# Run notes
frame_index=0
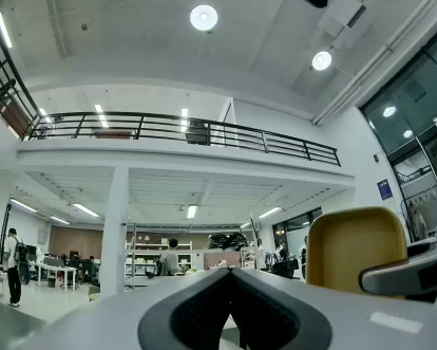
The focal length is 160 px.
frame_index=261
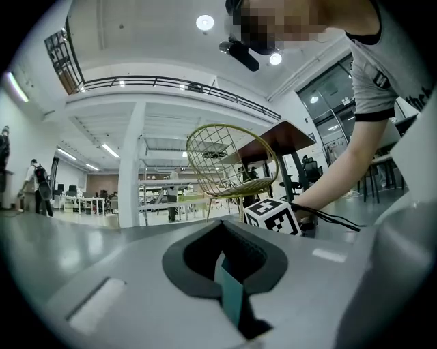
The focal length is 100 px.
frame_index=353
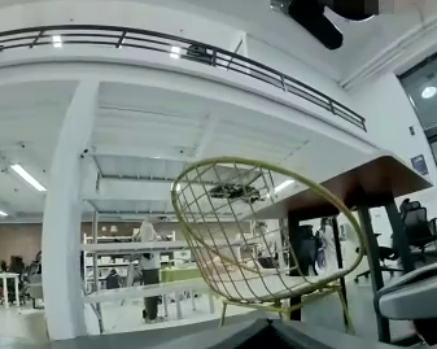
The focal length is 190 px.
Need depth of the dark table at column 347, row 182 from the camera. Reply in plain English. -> I'd estimate 0.46 m.
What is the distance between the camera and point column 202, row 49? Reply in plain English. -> Maybe 2.91 m.
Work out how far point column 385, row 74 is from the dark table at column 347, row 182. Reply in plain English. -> I'd say 5.40 m.
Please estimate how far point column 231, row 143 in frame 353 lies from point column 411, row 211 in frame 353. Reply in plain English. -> Somewhere around 3.46 m.
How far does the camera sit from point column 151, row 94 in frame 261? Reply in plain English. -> It's roughly 1.63 m from the lens.
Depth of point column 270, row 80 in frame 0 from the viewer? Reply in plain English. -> 4.27 m or so.
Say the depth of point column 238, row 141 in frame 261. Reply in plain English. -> It's 4.20 m away.
